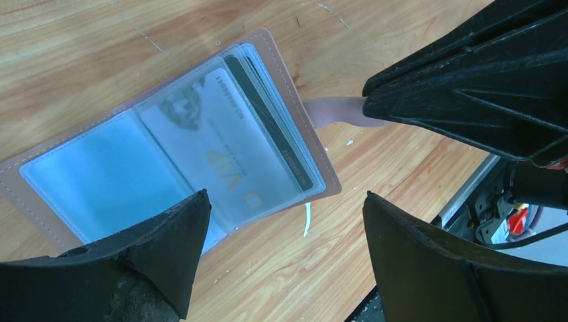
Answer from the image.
Measured from the camera, pixel [232, 27] is 18.7 cm away.
Pixel [90, 100] lies at roughly 15.2 cm from the camera.
The estimated depth of pixel [203, 99] from the camera is 15.3 cm.
In this photo, of pixel [199, 84] and pixel [463, 261], the more distant one is pixel [199, 84].
The picture puts pixel [538, 294] at a depth of 4.8 cm.
In this image, the depth of pixel [187, 279] is roughly 11.4 cm.
distance from pixel [90, 100] to pixel [463, 261] is roughly 17.8 cm
